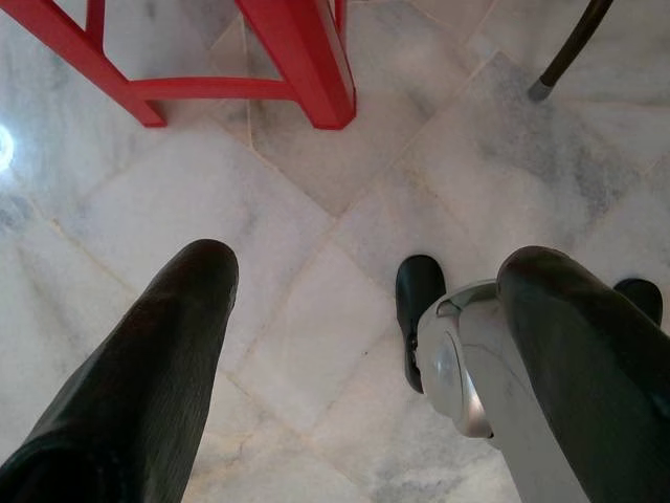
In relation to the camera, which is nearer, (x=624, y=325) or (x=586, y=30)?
(x=624, y=325)

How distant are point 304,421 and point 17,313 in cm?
48.1

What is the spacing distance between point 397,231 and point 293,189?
0.545 ft

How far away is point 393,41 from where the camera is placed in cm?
62.0

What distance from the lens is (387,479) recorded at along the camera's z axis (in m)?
0.620

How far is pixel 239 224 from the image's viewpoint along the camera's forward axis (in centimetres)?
63.8

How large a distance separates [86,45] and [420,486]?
706mm

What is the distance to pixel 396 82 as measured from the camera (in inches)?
24.43

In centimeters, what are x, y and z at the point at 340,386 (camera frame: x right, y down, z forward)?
(0.3, 19.8, 62.3)

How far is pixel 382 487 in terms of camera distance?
0.622m

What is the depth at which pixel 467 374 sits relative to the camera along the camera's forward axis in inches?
10.31

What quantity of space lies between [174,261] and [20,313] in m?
0.738

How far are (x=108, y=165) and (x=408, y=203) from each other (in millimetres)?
471

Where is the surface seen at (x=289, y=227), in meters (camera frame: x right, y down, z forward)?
(-0.074, -0.036, 0.633)

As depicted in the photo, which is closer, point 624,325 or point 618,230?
point 624,325

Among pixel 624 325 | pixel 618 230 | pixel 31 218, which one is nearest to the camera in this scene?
pixel 624 325

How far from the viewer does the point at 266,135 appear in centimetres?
63.1

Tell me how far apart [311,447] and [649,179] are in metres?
0.623

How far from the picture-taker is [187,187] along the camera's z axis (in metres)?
0.645

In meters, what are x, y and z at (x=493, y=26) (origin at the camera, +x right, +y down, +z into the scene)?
(0.224, -0.326, 0.604)

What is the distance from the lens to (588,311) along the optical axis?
0.238ft

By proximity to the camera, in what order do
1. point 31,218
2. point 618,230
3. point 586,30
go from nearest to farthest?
1. point 586,30
2. point 618,230
3. point 31,218
